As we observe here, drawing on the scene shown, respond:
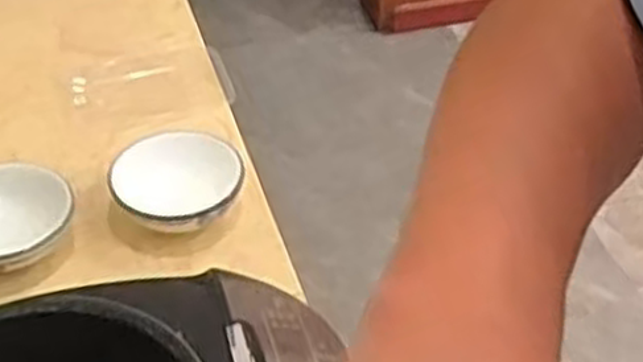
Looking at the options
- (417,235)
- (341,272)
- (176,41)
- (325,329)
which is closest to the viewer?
(417,235)

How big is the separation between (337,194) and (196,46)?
3.817ft

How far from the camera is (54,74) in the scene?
1.088 metres

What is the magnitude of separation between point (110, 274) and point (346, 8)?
2.123 metres

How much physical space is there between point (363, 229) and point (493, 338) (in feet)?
6.095

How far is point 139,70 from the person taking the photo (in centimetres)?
110.0

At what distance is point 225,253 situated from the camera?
0.879 m

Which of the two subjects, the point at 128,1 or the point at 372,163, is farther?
the point at 372,163

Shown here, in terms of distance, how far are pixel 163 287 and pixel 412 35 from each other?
230.9cm

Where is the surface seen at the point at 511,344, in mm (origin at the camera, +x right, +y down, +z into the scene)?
(58, 50, 291)

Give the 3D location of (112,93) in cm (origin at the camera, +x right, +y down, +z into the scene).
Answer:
(-21.4, -9.0, 102.0)

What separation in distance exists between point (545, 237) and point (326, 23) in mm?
2572

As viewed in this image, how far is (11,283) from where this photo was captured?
2.774 ft

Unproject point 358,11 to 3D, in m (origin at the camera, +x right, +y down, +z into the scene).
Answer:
(0.111, -0.506, 2.899)

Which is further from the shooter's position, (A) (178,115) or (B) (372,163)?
(B) (372,163)

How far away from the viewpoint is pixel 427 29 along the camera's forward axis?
2891 millimetres

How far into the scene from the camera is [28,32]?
114.8cm

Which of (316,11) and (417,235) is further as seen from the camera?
(316,11)

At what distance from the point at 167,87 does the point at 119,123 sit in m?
0.074

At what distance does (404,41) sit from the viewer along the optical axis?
285.7 centimetres

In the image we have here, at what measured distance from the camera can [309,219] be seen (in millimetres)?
2159

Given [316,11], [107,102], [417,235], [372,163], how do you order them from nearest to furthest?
[417,235] → [107,102] → [372,163] → [316,11]

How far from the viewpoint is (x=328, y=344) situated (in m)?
0.582
